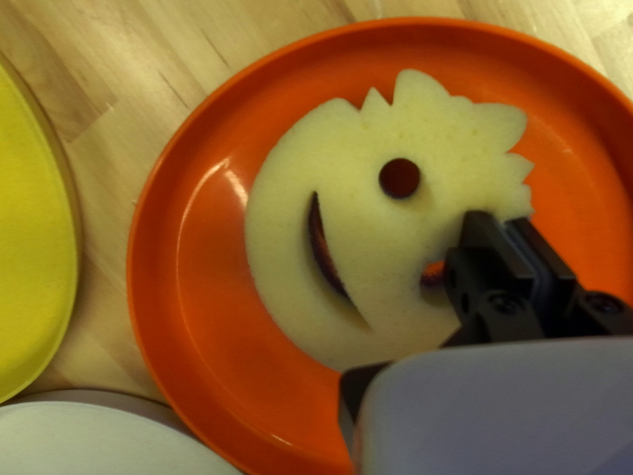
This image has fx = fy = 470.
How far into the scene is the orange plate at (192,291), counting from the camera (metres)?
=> About 0.244 m.
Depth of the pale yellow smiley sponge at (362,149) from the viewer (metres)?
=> 0.158 m or so.
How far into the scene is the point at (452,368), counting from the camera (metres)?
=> Its depth is about 0.075 m.
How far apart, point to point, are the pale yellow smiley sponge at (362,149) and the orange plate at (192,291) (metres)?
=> It's about 0.132 m.
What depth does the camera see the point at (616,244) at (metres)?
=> I'd estimate 0.215 m.
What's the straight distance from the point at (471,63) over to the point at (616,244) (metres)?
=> My estimate is 0.106 m.
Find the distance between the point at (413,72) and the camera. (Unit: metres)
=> 0.154 m.
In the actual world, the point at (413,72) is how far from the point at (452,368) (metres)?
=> Best guess: 0.108 m.
